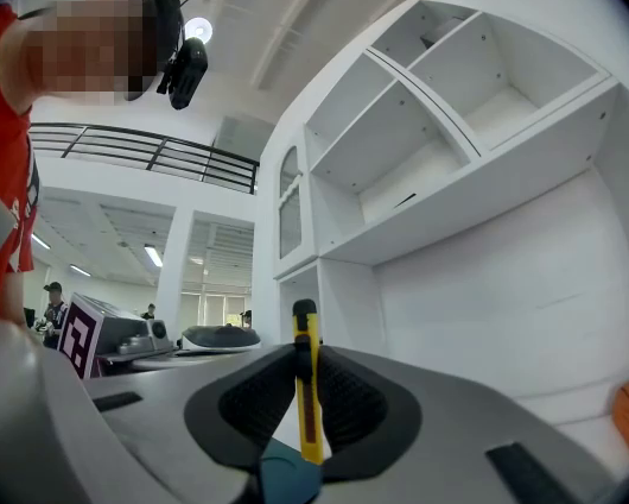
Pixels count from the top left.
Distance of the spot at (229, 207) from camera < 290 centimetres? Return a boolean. true
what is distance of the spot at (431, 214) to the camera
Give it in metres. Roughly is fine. 0.29 metres
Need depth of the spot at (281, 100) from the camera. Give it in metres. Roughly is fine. 2.46 metres
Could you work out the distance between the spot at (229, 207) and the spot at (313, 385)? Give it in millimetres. 2162 millimetres
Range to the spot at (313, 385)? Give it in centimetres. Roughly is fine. 10 centimetres
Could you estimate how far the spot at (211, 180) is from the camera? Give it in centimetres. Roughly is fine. 221 centimetres
